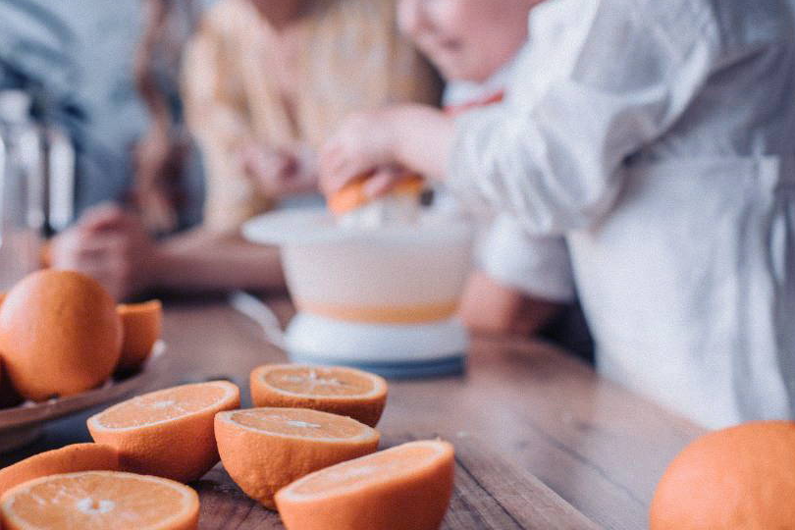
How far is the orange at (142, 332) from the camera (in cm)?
76.1
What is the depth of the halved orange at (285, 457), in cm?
49.9
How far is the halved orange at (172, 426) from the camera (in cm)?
53.4
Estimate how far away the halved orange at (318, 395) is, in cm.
61.2
